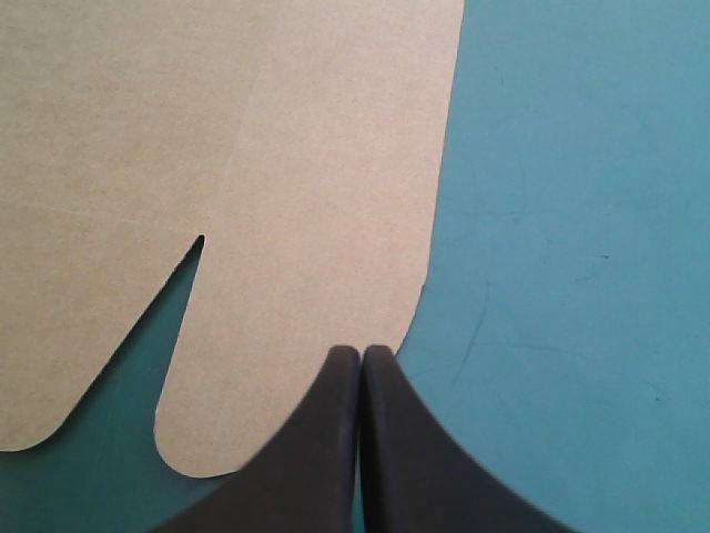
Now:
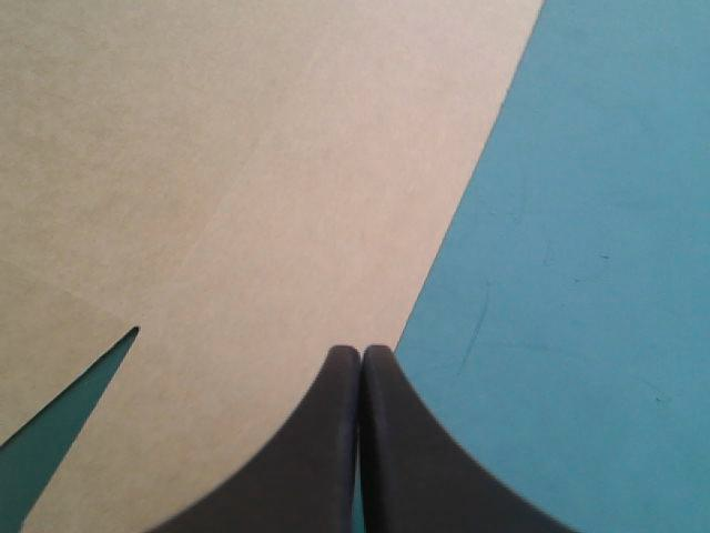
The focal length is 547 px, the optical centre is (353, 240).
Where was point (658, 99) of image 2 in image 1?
[657, 99]
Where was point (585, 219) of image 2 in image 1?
[585, 218]
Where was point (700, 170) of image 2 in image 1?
[699, 170]
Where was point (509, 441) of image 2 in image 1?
[510, 440]
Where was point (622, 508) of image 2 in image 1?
[622, 506]
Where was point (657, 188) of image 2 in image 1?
[656, 187]
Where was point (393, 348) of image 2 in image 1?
[396, 346]
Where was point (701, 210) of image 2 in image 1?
[701, 210]
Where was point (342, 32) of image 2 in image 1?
[342, 32]
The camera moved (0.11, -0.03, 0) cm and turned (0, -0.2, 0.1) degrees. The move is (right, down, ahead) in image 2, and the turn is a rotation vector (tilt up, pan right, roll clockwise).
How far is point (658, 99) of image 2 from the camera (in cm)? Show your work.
Same point in image 1: (657, 99)
Lens distortion: small
Corrected for the turn = (657, 99) rotated by (0, 0.2, -0.1) degrees = (659, 98)
Parallax in x = 659 - 658 = 1 px, too small to triangulate
Depth by eye ≈ 28.6 cm
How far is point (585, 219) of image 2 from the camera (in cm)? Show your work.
Same point in image 1: (585, 218)
Lens distortion: small
Corrected for the turn = (585, 218) rotated by (0, 0.2, -0.1) degrees = (587, 218)
Parallax in x = 587 - 585 = 2 px, too small to triangulate
Depth by eye ≈ 25.6 cm
